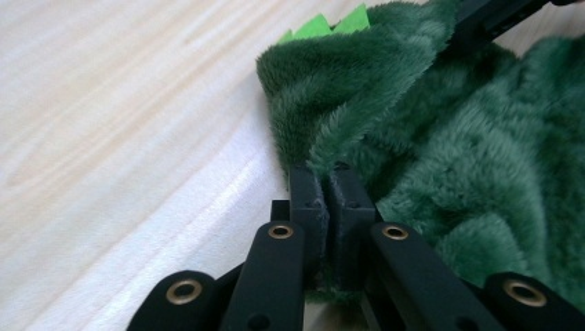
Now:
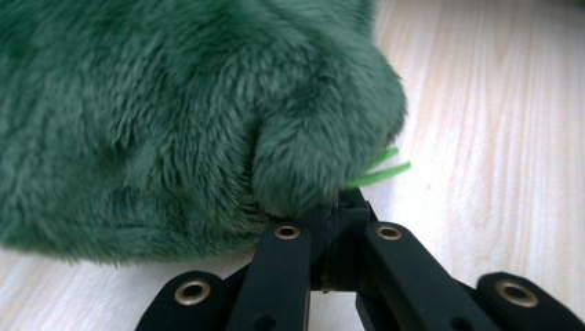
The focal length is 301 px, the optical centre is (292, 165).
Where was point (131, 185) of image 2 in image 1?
moved
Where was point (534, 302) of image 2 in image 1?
on the gripper
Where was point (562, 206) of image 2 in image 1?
out of view
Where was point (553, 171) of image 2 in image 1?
out of view
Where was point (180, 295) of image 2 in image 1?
on the gripper
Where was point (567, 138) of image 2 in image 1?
out of view
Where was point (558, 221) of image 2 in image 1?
out of view
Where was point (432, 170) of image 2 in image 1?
out of view
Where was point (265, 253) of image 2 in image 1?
on the gripper
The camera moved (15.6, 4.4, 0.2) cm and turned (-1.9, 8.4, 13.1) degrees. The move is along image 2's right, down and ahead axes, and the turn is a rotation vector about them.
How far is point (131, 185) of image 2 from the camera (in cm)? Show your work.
Same point in image 1: it moved, so can't triangulate
Depth by eye ≈ 8.1 cm
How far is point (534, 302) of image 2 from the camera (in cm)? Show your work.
Same point in image 1: it moves with the camera, so can't triangulate
Depth by eye ≈ 5.2 cm
